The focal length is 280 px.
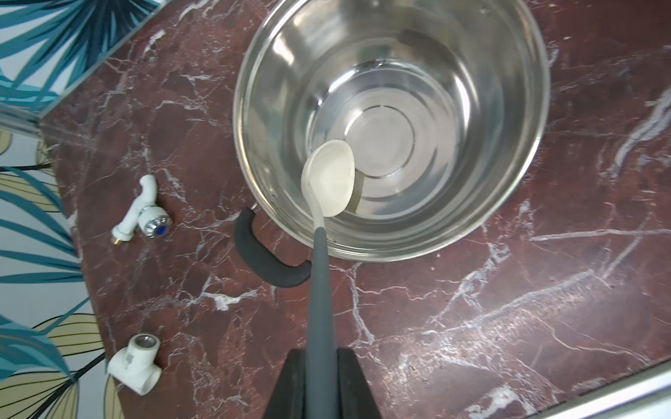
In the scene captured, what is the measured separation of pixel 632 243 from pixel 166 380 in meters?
0.579

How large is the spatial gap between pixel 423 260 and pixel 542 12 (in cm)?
29.6

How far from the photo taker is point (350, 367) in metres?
0.084

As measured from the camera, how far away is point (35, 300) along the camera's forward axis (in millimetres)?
414

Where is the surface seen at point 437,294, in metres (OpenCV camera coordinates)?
(0.114, 0.090, 0.325)

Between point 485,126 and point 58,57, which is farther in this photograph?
point 58,57

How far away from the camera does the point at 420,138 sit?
0.340 meters

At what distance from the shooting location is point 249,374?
364 millimetres

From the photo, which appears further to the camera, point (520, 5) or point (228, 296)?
point (228, 296)

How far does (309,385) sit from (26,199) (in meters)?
0.677

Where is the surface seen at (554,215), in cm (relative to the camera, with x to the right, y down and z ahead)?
(23.0, 0.6, 30.7)

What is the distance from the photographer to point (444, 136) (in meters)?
0.333

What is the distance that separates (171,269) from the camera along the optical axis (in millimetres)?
400

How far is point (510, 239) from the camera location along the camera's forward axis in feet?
1.030

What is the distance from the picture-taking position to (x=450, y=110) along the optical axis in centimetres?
33.2

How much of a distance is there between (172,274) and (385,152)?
34.6 cm

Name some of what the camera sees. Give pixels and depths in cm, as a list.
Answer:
- spoon [329,177]: 29.7 cm
- pot [494,148]: 25.7 cm

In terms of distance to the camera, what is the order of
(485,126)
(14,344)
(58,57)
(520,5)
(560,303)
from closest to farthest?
(520,5)
(485,126)
(560,303)
(14,344)
(58,57)
